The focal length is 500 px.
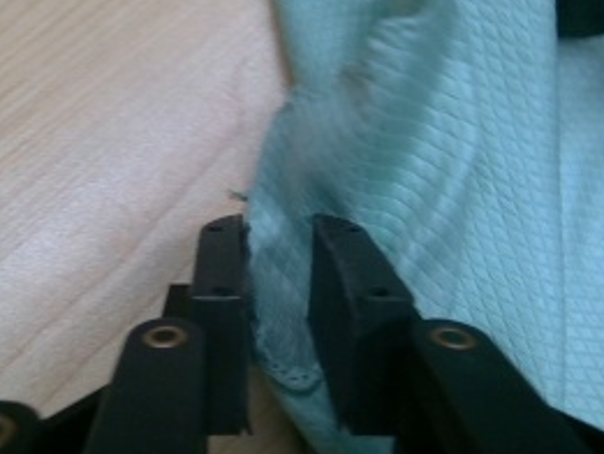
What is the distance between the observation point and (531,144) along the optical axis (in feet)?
0.323

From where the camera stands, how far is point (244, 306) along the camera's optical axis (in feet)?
0.250

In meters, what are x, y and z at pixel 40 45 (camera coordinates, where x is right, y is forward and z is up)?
(-0.066, 0.119, 0.046)

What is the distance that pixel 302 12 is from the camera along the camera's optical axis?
11.1 cm

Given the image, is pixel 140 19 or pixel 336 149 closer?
pixel 336 149

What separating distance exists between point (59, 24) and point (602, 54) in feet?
0.452

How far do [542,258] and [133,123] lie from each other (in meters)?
0.092

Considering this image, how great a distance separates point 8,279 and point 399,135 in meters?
0.089

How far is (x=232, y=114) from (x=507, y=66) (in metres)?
0.059

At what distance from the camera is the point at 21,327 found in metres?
0.104

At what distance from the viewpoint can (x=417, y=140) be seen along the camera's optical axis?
0.307 ft

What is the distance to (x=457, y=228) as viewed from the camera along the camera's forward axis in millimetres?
95

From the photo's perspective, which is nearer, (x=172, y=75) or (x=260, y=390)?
(x=260, y=390)

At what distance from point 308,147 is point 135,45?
5.8 centimetres

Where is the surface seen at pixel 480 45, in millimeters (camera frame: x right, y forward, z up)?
(31, 95, 33)

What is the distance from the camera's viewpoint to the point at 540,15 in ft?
0.315

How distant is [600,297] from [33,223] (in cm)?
12.2

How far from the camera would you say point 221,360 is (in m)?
0.075

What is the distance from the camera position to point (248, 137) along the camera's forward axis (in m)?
0.121

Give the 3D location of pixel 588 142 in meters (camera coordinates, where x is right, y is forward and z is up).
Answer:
(0.059, 0.114, 0.018)

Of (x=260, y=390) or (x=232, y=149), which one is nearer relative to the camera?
(x=260, y=390)
